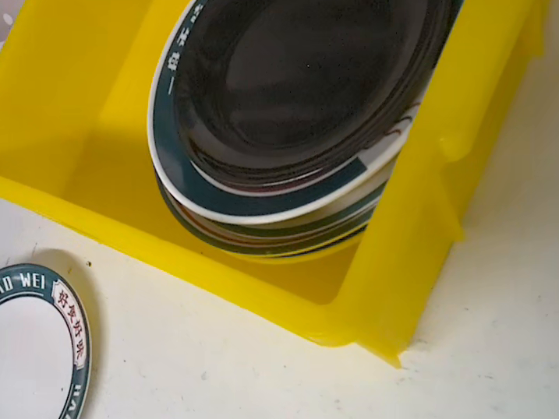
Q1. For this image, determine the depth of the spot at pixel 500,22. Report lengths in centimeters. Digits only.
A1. 21.3

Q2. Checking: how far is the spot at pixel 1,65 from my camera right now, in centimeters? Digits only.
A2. 41.1

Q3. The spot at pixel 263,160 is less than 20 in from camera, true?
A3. Yes.

